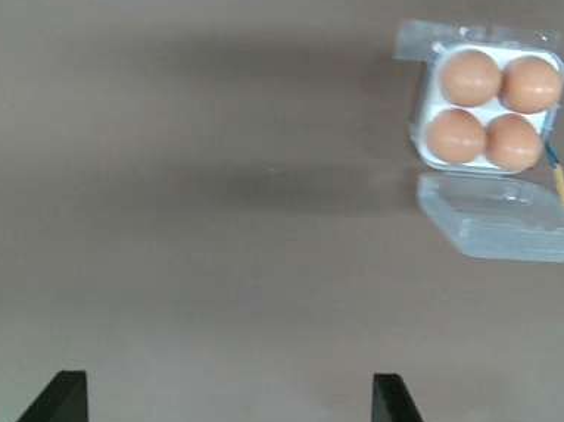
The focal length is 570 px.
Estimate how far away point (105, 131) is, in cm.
45.4
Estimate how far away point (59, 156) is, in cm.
46.0
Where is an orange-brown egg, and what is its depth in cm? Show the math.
Location: (532, 86)
Opposite edges: (502, 84), (561, 84)
Apparent span = 561 - 502 = 59 px
Actual span ≈ 4.0 cm
Distance = focal length × actual span / apparent span = 570 × 4.0 / 59 = 38.6 cm
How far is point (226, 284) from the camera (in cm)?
52.6
